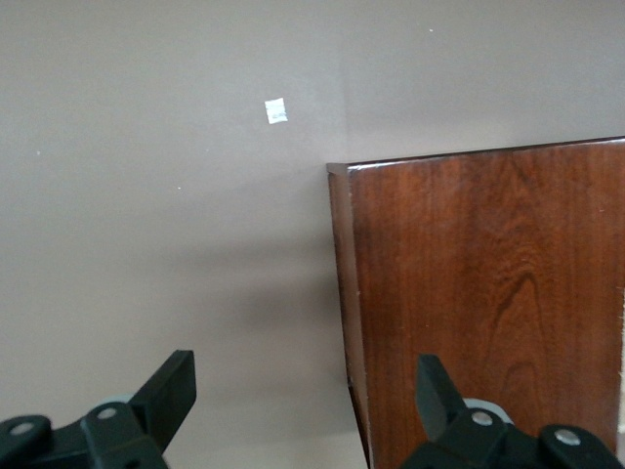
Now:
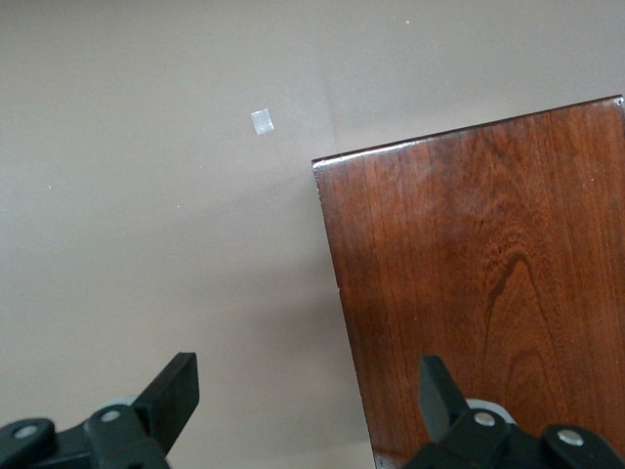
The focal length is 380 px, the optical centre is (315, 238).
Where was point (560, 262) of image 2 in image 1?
[562, 283]
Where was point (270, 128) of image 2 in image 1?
[284, 119]
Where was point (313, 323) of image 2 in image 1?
[306, 317]
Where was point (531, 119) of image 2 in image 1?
[556, 149]
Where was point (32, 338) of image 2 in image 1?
[5, 312]
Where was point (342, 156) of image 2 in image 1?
[377, 163]
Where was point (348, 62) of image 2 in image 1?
[368, 61]
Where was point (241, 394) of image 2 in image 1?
[226, 382]
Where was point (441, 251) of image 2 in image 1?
[459, 264]
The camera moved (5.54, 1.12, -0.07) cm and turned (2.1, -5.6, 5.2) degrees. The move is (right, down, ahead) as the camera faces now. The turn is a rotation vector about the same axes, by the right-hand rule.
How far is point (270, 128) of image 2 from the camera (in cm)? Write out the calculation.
In image 1: (284, 119)
Lens distortion: small
Corrected for the turn = (284, 119) rotated by (-2.1, 5.6, -5.2) degrees = (311, 136)
Parallax in x = 311 - 270 = 41 px
Pixels from centre = 311 - 315 = -4 px
Depth = (focal length · move right - pixels from centre · move ahead) / parallax = (380 · 5.54 - (-4) · (-0.07)) / 41 = (2105.2 - 0.28) / 41 = 2104.92 / 41 = 51.3 cm
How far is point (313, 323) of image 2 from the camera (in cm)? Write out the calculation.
In image 1: (306, 317)
Lens distortion: small
Corrected for the turn = (306, 317) rotated by (-2.1, 5.6, -5.2) degrees = (351, 331)
Parallax in x = 351 - 313 = 38 px
Pixels from centre = 351 - 315 = 36 px
Depth = (focal length · move right - pixels from centre · move ahead) / parallax = (380 · 5.54 - 36 · (-0.07)) / 38 = (2105.2 - (-2.52)) / 38 = 2107.72 / 38 = 55.5 cm
